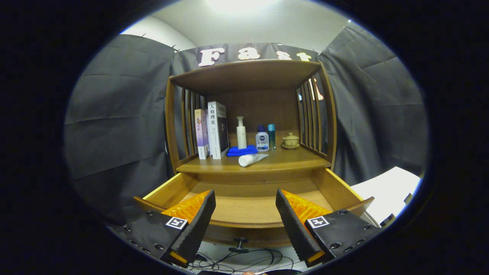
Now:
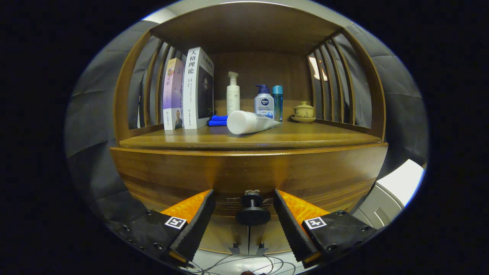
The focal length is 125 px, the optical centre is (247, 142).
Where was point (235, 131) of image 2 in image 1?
[242, 165]
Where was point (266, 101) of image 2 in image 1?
[263, 137]
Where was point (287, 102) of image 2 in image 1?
[279, 133]
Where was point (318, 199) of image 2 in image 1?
hidden
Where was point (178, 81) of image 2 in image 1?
[204, 126]
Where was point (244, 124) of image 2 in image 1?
[246, 161]
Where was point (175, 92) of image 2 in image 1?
[204, 134]
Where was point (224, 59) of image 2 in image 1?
[233, 99]
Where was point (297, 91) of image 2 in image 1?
[288, 121]
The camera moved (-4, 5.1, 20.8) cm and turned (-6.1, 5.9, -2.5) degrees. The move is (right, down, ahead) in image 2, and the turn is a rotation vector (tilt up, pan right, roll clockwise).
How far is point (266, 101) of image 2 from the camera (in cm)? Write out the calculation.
In image 1: (263, 137)
Lens distortion: too large to triangulate
Depth ≈ 34.8 cm
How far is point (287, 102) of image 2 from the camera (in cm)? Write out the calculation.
In image 1: (279, 133)
Lens distortion: too large to triangulate
Depth ≈ 45.3 cm
